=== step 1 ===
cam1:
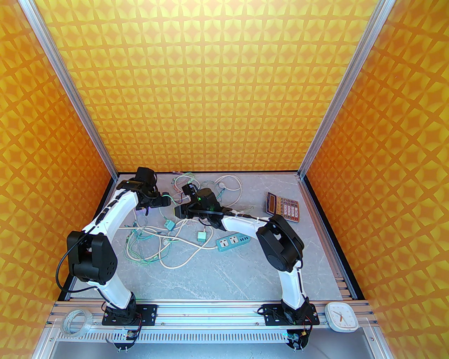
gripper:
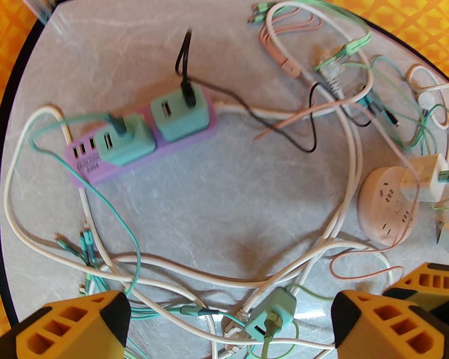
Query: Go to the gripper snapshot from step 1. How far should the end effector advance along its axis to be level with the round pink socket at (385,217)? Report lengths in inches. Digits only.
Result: 4.6
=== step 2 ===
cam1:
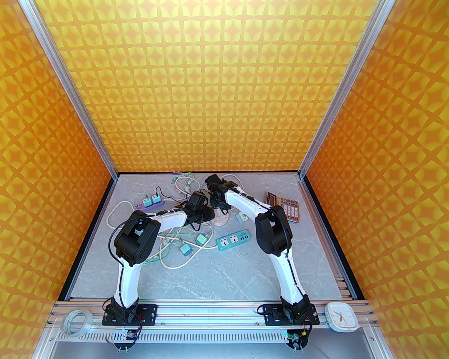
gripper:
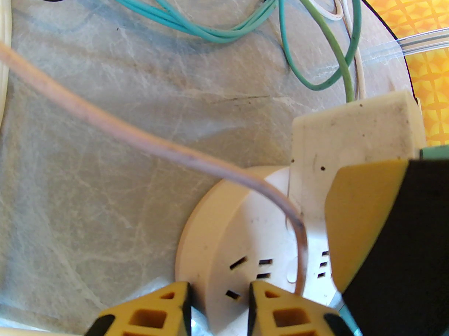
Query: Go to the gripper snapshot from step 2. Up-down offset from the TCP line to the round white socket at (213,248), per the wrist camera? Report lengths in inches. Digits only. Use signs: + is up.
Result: +0.7
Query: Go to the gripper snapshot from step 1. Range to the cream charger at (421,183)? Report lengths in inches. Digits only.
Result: 7.5
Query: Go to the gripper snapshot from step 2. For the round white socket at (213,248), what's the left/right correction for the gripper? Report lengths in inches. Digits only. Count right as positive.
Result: +0.2
